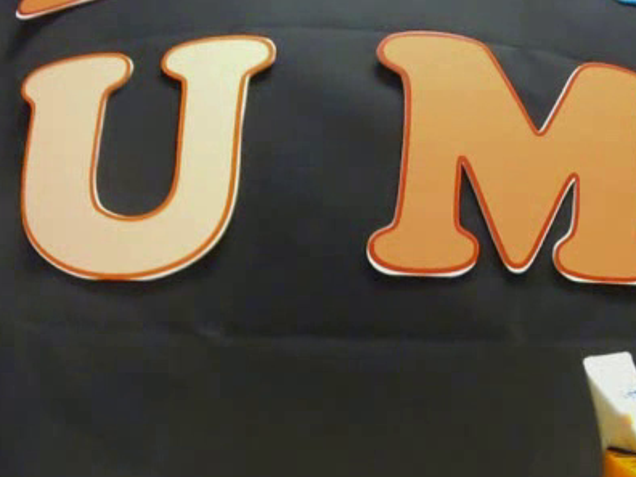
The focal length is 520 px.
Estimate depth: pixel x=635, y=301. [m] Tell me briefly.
The depth of pixel x=635, y=301 is 0.558m.
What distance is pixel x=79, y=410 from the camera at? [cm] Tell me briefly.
The range from the camera to pixel x=79, y=410 is 53.3cm.
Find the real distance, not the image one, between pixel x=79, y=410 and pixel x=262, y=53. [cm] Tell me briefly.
Pixel x=262, y=53 lies at a distance from pixel x=79, y=410 of about 51.8cm.
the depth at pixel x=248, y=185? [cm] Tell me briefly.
From the viewpoint of this photo, pixel x=248, y=185 is 55.5cm away.
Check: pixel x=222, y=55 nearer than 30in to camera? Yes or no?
yes
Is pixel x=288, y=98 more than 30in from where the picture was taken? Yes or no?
no
